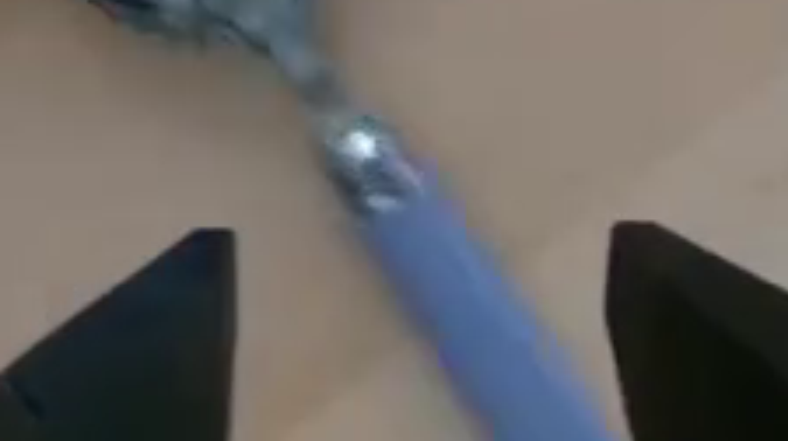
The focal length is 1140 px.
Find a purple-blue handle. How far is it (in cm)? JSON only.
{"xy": [506, 369], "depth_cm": 17.7}
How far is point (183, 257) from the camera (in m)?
0.096
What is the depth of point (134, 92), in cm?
15.4
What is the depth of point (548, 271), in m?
0.178
